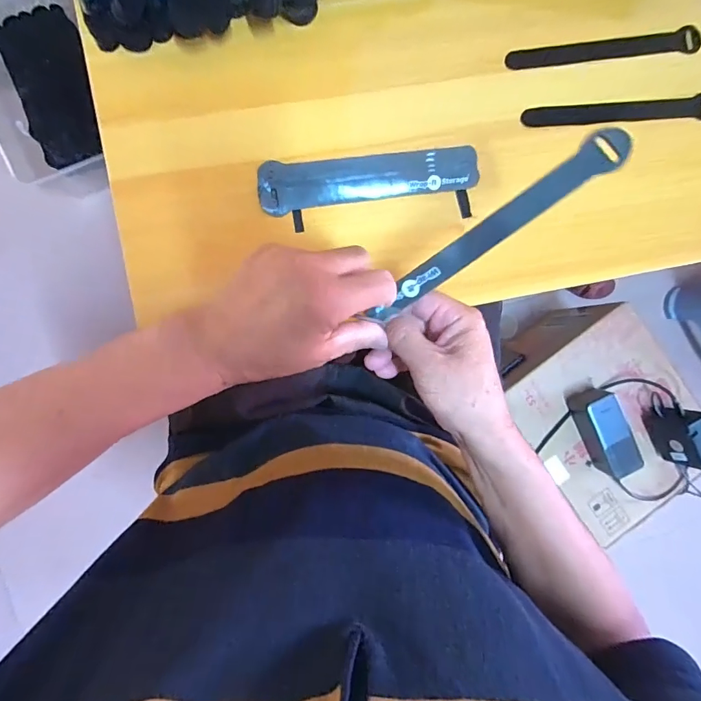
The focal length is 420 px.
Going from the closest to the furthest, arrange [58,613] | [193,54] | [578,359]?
[58,613] → [193,54] → [578,359]

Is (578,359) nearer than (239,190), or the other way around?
(239,190)

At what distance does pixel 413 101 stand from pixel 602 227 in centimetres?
22.4

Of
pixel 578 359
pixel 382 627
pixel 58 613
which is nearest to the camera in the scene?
pixel 382 627

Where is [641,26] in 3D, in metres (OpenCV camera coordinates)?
(0.285, -0.318, 0.394)

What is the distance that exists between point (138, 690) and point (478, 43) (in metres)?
0.530

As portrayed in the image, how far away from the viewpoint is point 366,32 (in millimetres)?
384

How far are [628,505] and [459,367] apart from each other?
23.70 inches

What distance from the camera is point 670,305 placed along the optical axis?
3.014 feet

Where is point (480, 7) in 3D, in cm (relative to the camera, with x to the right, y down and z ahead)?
(12.4, -32.7, 38.3)

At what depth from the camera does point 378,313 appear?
1.049 ft

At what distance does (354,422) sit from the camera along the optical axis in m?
0.434

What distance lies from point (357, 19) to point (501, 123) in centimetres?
16.7

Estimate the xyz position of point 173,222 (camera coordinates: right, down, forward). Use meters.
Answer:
(-0.155, -0.113, 0.364)

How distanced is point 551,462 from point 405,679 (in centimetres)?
56.7

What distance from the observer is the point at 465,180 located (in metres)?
0.384

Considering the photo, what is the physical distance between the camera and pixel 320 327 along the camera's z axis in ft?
0.819

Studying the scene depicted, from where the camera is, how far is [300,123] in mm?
371

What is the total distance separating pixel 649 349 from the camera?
2.250 ft

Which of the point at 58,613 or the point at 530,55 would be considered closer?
the point at 58,613

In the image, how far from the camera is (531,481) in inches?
11.55

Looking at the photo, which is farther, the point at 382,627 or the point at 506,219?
the point at 506,219

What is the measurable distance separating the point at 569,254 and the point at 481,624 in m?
0.339
